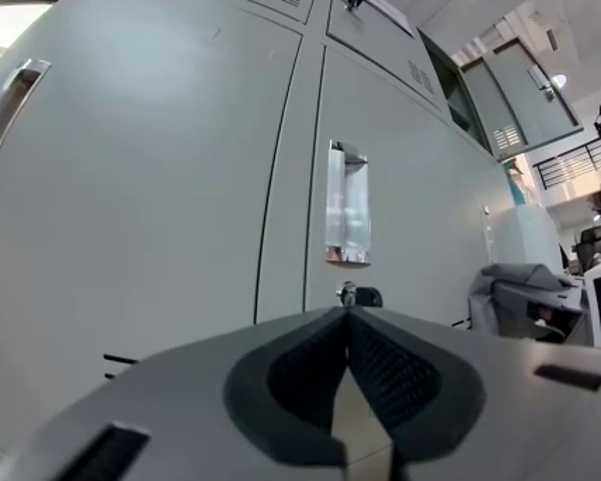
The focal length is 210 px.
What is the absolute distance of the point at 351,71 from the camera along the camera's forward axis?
203 mm

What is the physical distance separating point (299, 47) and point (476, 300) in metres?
0.375

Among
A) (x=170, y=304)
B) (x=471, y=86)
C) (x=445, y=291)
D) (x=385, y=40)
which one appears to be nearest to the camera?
(x=170, y=304)

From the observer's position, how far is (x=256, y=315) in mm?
130

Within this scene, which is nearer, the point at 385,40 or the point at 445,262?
the point at 445,262

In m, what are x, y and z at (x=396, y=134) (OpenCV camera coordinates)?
(0.111, -0.125, 0.211)

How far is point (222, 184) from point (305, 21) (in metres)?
0.251

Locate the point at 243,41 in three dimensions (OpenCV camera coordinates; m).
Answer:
(-0.064, -0.185, 0.152)

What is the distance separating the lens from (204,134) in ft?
0.434

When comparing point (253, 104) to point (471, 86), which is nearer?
point (253, 104)

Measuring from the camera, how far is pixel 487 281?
0.203 meters

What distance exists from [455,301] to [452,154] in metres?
0.232

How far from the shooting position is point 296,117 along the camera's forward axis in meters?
0.162

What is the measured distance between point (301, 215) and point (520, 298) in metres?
0.239

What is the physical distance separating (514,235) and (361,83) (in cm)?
47.5

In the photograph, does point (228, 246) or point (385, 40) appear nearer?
point (228, 246)

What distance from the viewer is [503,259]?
0.284m

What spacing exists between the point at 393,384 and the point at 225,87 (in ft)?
0.699

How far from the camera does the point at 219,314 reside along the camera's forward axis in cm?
12.3

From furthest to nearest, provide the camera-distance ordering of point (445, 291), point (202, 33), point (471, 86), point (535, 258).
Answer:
1. point (471, 86)
2. point (535, 258)
3. point (445, 291)
4. point (202, 33)

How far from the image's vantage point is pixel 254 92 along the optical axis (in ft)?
0.493

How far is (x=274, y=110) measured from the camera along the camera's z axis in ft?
0.508

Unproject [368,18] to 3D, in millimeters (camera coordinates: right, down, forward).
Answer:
(107, -413, 255)
